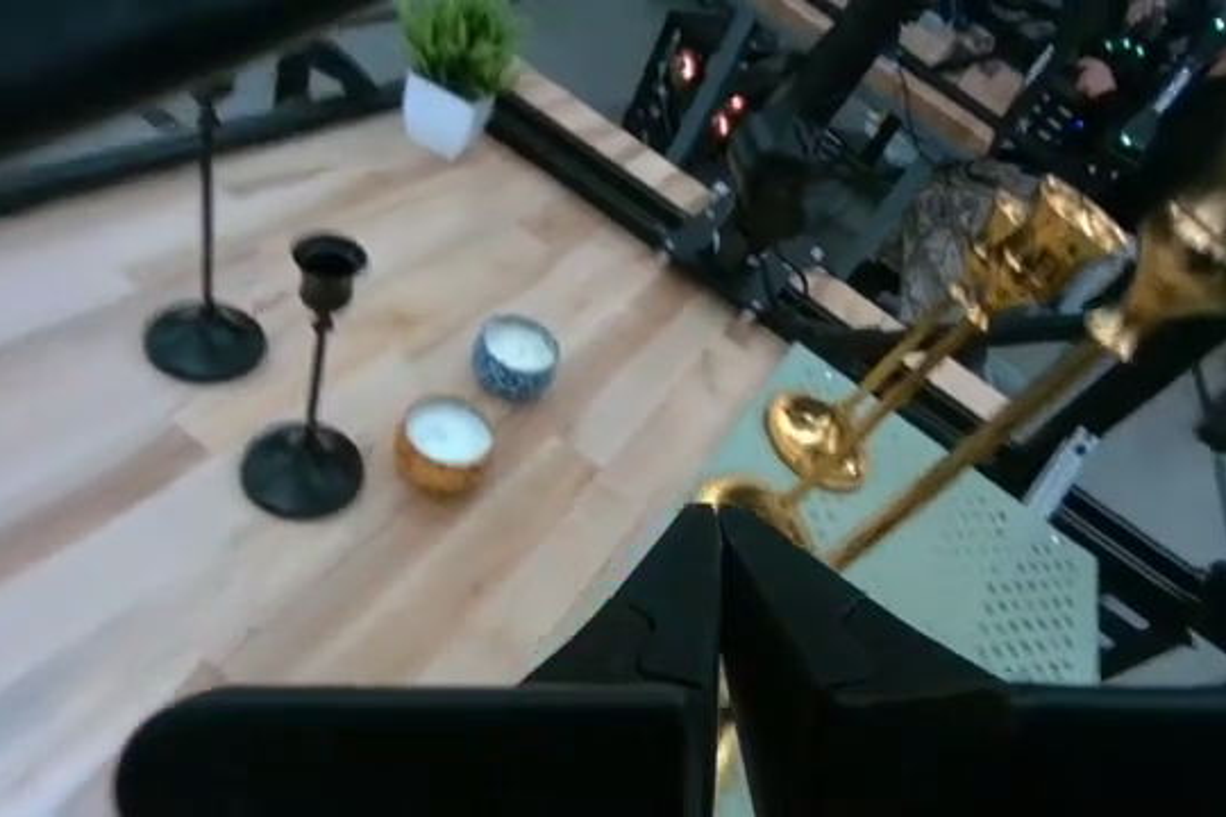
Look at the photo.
- the small blue tealight cup at (514, 352) breadth (inches): 2.5
- depth at the stand at (205, 343) (inches): 18.7
- range the small blue tealight cup at (514, 352) to the stand at (205, 343) (inches): 8.1
